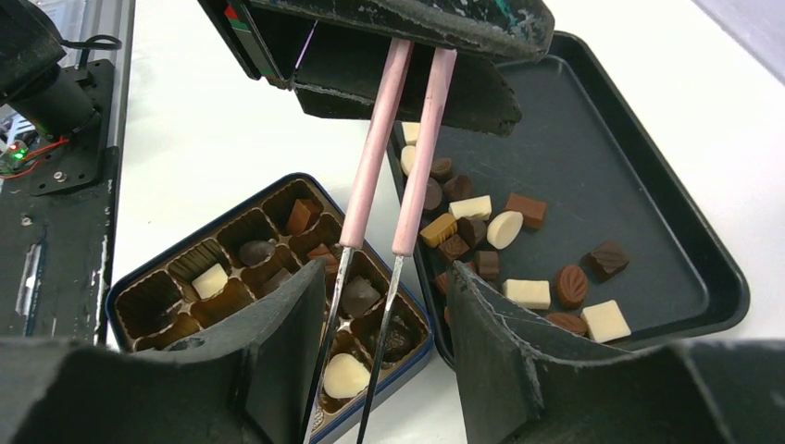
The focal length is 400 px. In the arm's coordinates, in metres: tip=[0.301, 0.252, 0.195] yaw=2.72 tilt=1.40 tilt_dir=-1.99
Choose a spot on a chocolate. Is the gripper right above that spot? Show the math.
Chocolate: pixel (606, 259)
Where the gripper would land: (399, 356)
Offset right in the picture ≈ 0.170 m
Offset up in the picture ≈ 0.073 m
Picture right, in the arm's axes = (cos(yaw), sin(yaw)) = (cos(2.72), sin(2.72)) = (-0.912, 0.409)
Picture up, in the arm's axes = (-sin(yaw), cos(yaw)) = (-0.409, -0.912)
Move = offset right × picture right + offset up × picture up = 0.170 × (-0.912, 0.409) + 0.073 × (-0.409, -0.912) = (-0.185, 0.003) m
Target = tip + move = (0.301, 0.252) + (-0.185, 0.003) = (0.116, 0.255) m
Length of the move = √((-0.185)² + 0.003²) = 0.185 m
Lined up (within 0.02 m)? 0.185 ≥ 0.02, so no
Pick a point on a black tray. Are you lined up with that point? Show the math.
Black tray: pixel (579, 159)
Where the gripper would land: (399, 356)
Offset right in the picture ≈ 0.178 m
Offset up in the picture ≈ 0.186 m
Picture right, in the arm's axes = (cos(yaw), sin(yaw)) = (cos(2.72), sin(2.72)) = (-0.912, 0.409)
Picture up, in the arm's axes = (-sin(yaw), cos(yaw)) = (-0.409, -0.912)
Move = offset right × picture right + offset up × picture up = 0.178 × (-0.912, 0.409) + 0.186 × (-0.409, -0.912) = (-0.238, -0.097) m
Target = tip + move = (0.301, 0.252) + (-0.238, -0.097) = (0.063, 0.155) m
Length of the move = √((-0.238)² + (-0.097)²) = 0.257 m
Lined up (within 0.02 m)? 0.257 ≥ 0.02, so no
